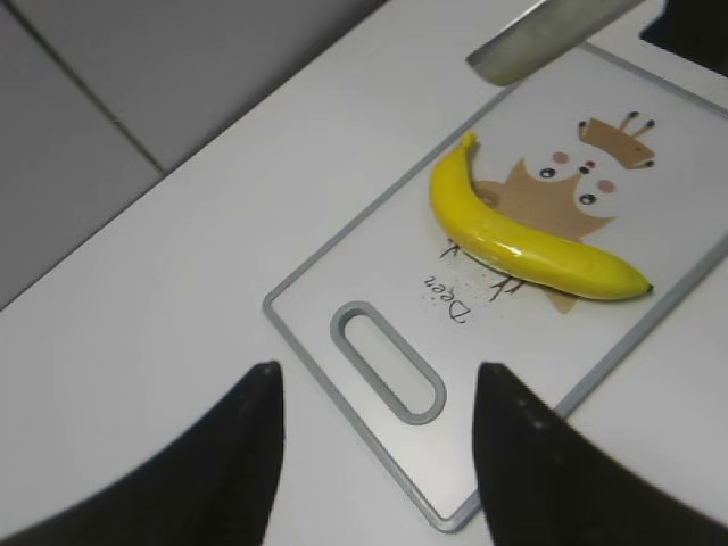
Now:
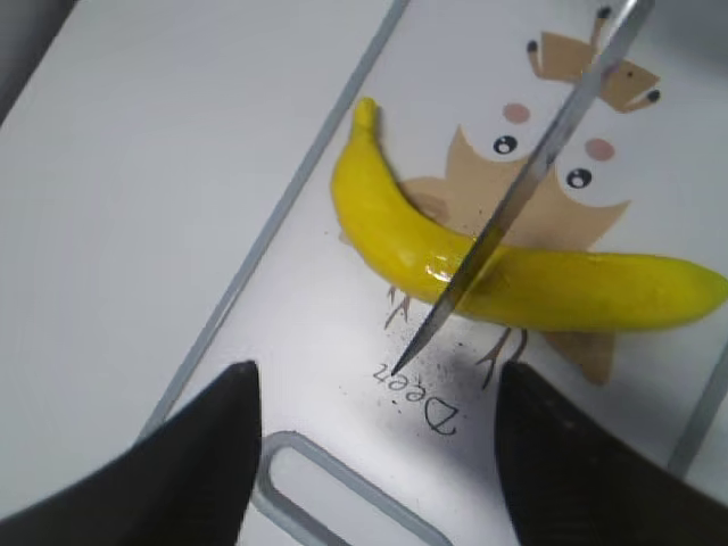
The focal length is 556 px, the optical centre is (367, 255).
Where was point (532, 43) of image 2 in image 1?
[583, 122]
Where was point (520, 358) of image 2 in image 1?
[518, 289]
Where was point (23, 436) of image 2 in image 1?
[210, 273]
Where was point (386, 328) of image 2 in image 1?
[440, 257]
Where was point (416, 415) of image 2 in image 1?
[444, 308]
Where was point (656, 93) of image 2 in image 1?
[651, 162]
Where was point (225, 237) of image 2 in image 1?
[363, 192]
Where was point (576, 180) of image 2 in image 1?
[585, 199]
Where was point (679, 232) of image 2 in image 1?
[642, 241]
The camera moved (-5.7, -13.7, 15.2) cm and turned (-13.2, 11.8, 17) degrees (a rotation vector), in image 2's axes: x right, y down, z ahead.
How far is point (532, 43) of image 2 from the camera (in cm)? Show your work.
Match in image 1: (583, 122)
Lens distortion: small
Without the rotation = (583, 122) rotated by (13.2, -11.8, -17) degrees = (406, -57)
Shift in x = 406 - 532 = -126 px
Pixels from centre = 406 - 367 = 39 px
Depth = (focal length * move right - pixels from centre * move ahead) / shift = (556 * (-5.7) - 39 * 15.2) / (-126) = (-3169.2 - 592.8) / (-126) = -3762 / (-126) = 29.9 cm
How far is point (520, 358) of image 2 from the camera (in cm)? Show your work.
Match in image 1: (518, 289)
Lens distortion: small
Without the rotation = (518, 289) rotated by (13.2, -11.8, -17) degrees = (387, 134)
Shift in y = 134 - 358 = -224 px
Pixels from centre = 134 - 255 = -121 px
Depth = (focal length * move down - pixels from centre * move ahead) / shift = (556 * (-13.7) - (-121) * 15.2) / (-224) = (-7617.2 - (-1839.2)) / (-224) = -5778 / (-224) = 25.8 cm
